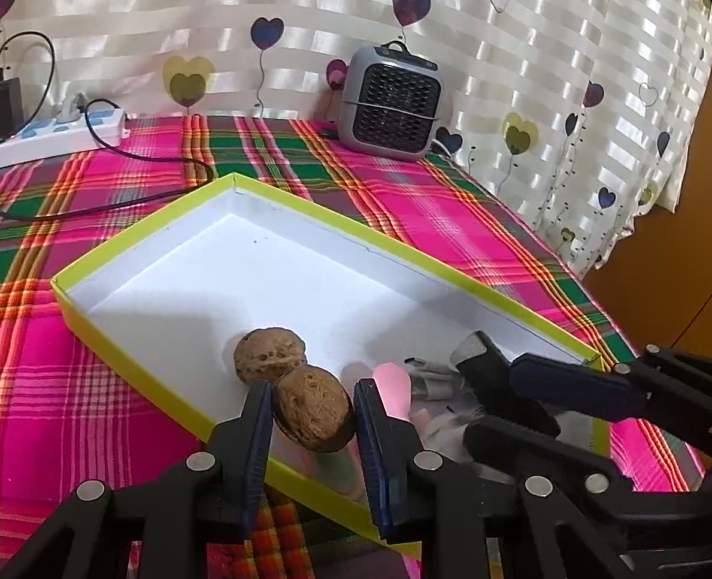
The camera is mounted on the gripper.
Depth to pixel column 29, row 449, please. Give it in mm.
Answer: 100 millimeters
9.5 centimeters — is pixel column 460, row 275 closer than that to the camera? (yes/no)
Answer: no
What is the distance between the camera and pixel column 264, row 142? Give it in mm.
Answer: 390 millimeters
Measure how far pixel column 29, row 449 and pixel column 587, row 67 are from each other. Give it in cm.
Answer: 80.1 centimeters
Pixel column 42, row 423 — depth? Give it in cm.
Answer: 11.1 centimeters
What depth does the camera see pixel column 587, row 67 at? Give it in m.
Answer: 0.462 meters
